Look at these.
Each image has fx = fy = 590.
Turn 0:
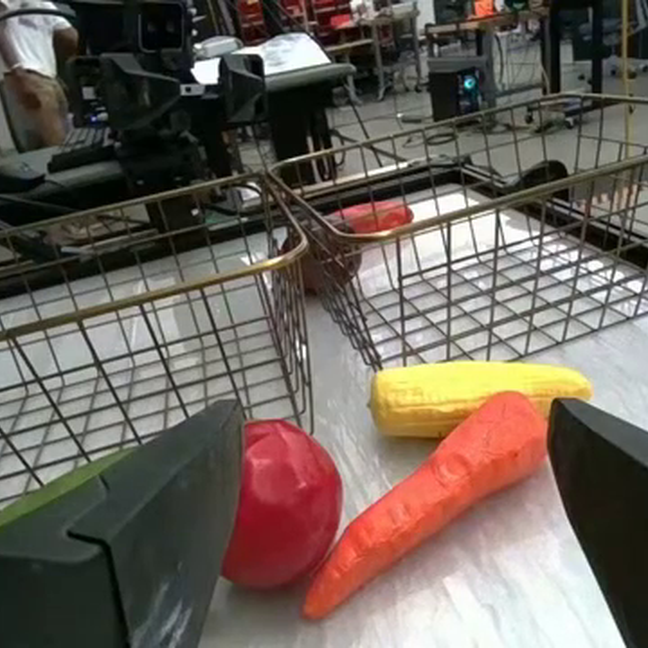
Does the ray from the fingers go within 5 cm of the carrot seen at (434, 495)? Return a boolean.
false

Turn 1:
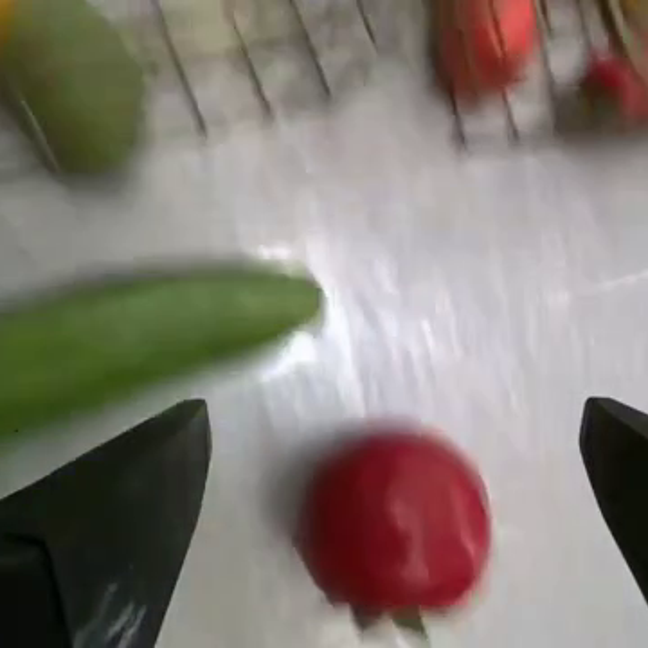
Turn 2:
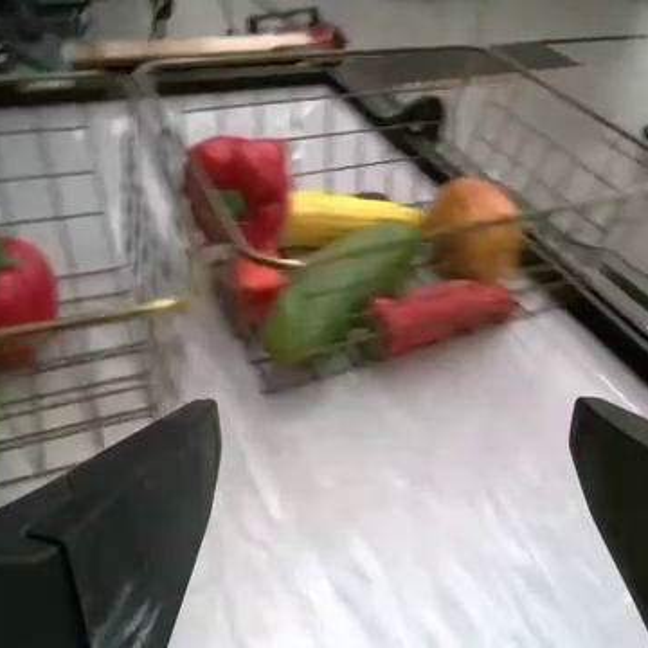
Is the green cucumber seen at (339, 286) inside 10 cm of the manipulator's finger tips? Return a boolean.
false

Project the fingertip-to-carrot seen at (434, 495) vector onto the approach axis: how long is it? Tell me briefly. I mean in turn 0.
That'd be 12.2 cm.

